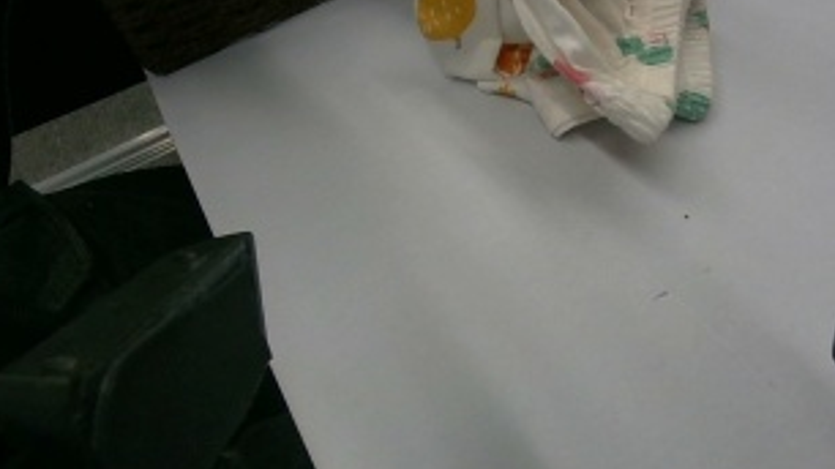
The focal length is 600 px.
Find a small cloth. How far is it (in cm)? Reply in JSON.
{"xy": [558, 23], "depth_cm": 21.5}
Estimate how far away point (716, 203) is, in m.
0.217
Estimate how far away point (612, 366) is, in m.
0.182
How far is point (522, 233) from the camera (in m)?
0.220
